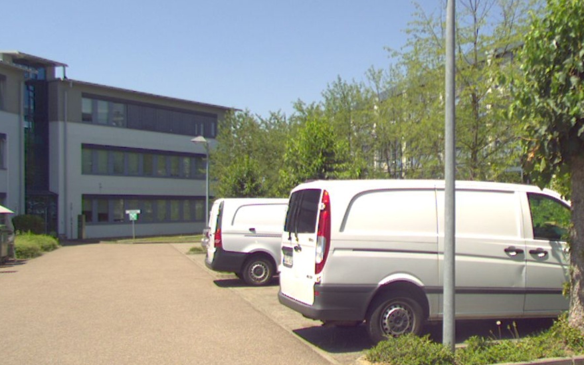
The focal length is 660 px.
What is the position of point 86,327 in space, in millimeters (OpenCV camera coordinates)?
(-2835, 1964, 9444)

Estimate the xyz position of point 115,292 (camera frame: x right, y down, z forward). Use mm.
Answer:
(-3634, 2238, 14171)

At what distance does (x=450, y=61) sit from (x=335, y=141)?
11045 millimetres

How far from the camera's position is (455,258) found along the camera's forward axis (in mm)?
7343

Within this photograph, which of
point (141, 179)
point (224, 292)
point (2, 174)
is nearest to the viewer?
point (224, 292)

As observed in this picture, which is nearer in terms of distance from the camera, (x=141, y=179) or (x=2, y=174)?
(x=2, y=174)

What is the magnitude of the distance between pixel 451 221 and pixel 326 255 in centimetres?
161

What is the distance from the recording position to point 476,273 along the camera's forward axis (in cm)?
743

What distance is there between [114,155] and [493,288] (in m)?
41.6

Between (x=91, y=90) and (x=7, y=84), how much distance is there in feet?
20.9

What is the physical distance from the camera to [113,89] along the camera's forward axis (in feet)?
149

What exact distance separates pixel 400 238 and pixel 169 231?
43.9 metres

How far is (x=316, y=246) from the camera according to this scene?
23.4 feet

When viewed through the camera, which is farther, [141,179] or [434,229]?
[141,179]

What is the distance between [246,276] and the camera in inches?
562

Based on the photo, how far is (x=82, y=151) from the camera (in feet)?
146

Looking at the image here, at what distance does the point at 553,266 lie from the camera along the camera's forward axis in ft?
25.3

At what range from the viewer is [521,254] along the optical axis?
7571 mm

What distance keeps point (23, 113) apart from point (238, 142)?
12489mm

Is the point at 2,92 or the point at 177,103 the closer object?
the point at 2,92

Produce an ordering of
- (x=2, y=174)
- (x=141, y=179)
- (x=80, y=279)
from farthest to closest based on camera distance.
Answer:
(x=141, y=179) > (x=2, y=174) > (x=80, y=279)

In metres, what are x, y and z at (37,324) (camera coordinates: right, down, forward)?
(-3.67, 2.01, 9.98)

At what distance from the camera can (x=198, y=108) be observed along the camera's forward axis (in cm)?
5246
